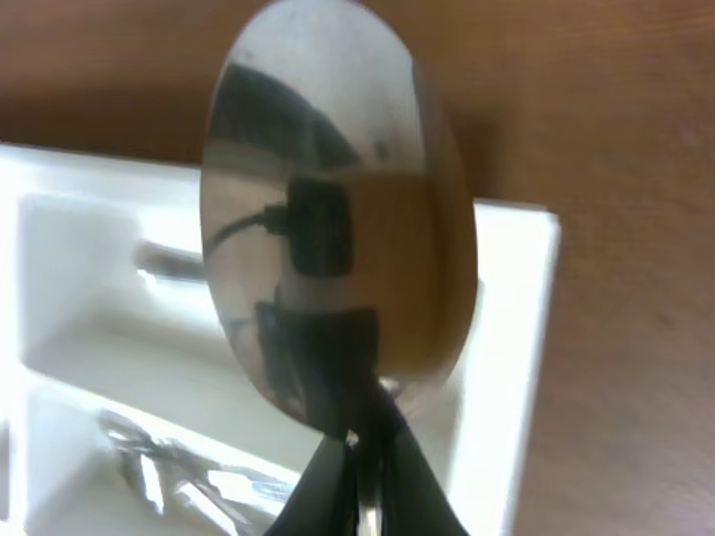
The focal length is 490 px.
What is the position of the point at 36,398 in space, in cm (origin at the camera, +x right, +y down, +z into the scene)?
(-18.2, 7.4, 27.5)

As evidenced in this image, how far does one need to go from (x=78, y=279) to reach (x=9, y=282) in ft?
0.108

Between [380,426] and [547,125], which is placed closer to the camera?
[380,426]

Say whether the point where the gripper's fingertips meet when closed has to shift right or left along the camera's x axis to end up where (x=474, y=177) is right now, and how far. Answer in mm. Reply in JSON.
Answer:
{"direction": "right", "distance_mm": 47}

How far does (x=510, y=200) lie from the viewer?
0.194 metres

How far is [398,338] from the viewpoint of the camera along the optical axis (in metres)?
0.085

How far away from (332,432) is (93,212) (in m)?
0.252

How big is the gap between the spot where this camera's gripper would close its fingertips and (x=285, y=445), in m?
0.113

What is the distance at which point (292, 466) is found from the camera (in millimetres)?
186

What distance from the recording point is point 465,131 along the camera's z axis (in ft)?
0.648

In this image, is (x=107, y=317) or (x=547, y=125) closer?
(x=547, y=125)

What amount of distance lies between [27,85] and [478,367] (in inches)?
12.84

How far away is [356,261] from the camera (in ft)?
0.269

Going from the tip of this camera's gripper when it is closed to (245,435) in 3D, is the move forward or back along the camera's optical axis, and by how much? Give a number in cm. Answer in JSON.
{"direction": "forward", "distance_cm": 10.7}

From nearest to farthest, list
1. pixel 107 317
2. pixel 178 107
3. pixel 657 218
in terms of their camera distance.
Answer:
pixel 657 218 < pixel 178 107 < pixel 107 317

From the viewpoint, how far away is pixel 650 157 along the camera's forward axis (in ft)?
0.565

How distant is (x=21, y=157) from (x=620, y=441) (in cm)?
30.7

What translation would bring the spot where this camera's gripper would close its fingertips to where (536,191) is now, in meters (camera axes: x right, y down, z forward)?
(0.069, -0.065, 0.094)

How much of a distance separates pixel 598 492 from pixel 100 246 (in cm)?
28.6

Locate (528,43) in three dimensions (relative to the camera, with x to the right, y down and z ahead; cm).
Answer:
(6.6, -8.7, 18.5)

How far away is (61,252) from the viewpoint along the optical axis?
0.277m

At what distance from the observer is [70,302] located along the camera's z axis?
11.21 inches

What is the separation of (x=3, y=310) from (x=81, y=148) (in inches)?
4.06

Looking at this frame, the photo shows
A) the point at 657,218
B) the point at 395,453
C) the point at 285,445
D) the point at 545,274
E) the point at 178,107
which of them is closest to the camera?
the point at 395,453

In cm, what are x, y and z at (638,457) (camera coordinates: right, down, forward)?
(10.9, 7.4, 18.4)

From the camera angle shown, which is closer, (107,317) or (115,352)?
(115,352)

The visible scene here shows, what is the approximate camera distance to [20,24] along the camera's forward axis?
302 mm
